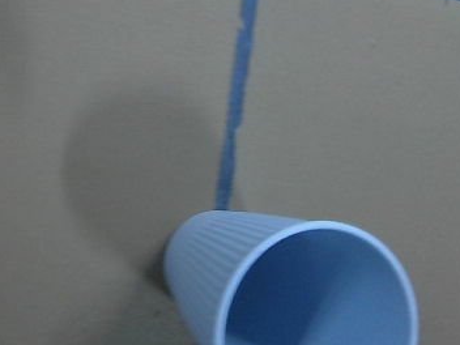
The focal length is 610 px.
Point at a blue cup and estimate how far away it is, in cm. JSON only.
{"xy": [199, 285], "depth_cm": 24.6}
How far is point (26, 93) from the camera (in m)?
0.306
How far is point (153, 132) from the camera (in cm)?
32.0
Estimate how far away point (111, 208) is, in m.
0.314
